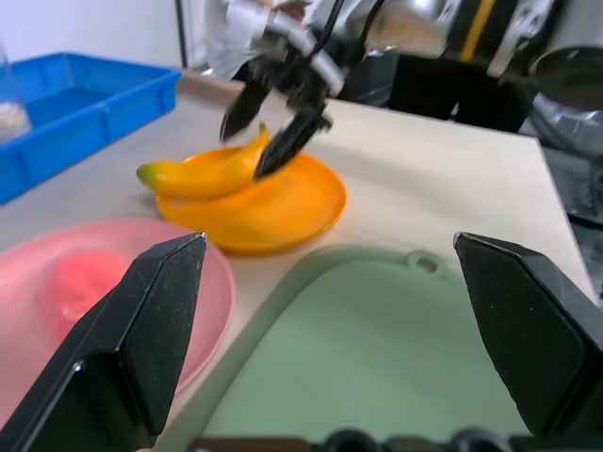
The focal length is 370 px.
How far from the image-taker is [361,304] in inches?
11.54

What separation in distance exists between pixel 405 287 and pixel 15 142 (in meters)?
0.396

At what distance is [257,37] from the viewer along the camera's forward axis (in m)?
0.272

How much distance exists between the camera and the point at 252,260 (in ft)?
1.082

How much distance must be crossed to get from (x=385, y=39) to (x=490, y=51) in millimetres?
79

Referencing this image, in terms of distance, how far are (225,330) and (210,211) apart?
16.2 centimetres

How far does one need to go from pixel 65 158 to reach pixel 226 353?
333 millimetres

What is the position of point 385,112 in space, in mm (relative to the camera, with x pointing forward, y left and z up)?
(680, -155, 210)

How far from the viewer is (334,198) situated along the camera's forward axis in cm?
41.2

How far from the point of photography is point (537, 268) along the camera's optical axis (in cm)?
7.2

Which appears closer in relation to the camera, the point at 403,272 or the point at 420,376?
the point at 420,376

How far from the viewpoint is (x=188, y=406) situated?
0.220m

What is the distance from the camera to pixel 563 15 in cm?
25.2

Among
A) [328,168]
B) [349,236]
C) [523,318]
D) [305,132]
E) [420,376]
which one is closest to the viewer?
[523,318]

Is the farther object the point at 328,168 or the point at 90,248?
the point at 328,168

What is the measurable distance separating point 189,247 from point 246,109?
29.7 centimetres

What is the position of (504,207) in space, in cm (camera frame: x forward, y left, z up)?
(44.2, -24.3, 2.3)

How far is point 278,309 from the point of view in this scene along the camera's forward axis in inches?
11.25

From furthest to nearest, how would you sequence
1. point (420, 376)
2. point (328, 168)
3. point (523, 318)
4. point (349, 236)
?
point (328, 168) → point (349, 236) → point (420, 376) → point (523, 318)

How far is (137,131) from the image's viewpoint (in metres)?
0.543

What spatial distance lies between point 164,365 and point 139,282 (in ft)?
0.057

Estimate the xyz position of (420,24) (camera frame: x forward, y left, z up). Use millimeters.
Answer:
(281, -91, 154)

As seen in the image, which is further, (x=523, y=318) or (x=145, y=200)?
(x=145, y=200)
